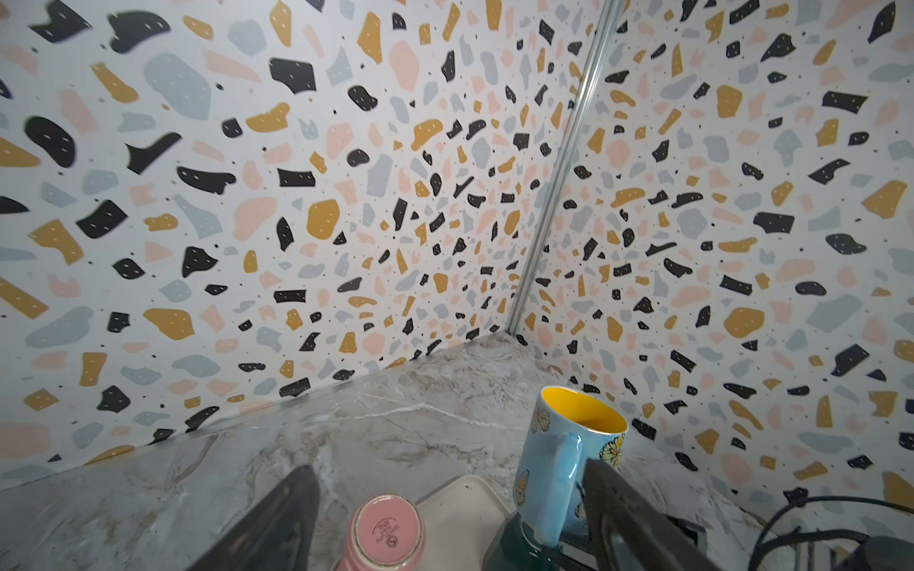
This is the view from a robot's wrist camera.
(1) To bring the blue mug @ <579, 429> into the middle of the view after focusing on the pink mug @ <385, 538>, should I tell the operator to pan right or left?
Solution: right
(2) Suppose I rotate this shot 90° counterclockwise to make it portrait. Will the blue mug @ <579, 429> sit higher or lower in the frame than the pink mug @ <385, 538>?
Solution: higher
